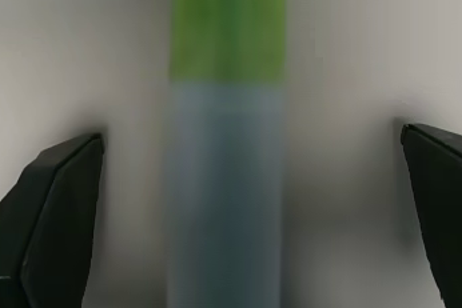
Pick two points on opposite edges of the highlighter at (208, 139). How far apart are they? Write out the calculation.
Actual size ≈ 2.8 cm
Edge pixels: (166, 138), (284, 141)
Size in the image = √((284 - 166)² + (141 - 138)²) = 118 px
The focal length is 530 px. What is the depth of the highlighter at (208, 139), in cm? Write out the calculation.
Depth = focal length × actual size / size in the image = 530 × 2.8 / 118 = 12.6 cm
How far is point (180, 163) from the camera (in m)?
0.122
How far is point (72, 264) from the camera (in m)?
0.100
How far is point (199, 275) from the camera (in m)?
0.119
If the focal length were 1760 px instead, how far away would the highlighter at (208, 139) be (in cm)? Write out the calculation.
Depth = focal length × actual size / size in the image = 1760 × 2.8 / 118 = 41.8 cm
